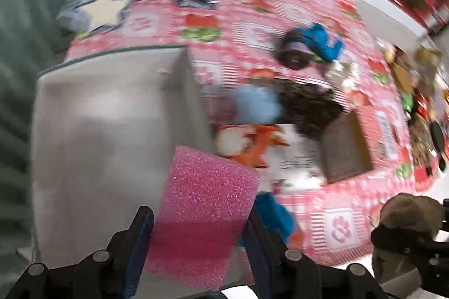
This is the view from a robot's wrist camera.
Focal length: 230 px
(1) Zoomed in at the top of this image and scrolling down, which of the dark roll near 294,51 or the pink sponge near 202,213 comes into view first? Format: JSON
Solution: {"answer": "the dark roll"}
(2) Which direction, right or left, would the dark roll near 294,51 need to go to end up on the other side of the pink sponge near 202,213 as seen by the camera? Format: JSON
Solution: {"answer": "left"}
(3) To bring the camera into contact with one of the dark roll near 294,51 or the pink sponge near 202,213, which needs more travel? Format: JSON
Solution: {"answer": "the dark roll"}
(4) If the image were rotated 90 degrees counterclockwise, would the pink sponge near 202,213 be above or below the dark roll near 294,51? Format: JSON
Solution: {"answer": "below"}
(5) Suppose we store range-from-camera for the dark roll near 294,51 and the pink sponge near 202,213. Which gets the maximum of the two ranges, the pink sponge near 202,213 or the dark roll near 294,51? Format: JSON
Solution: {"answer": "the dark roll"}
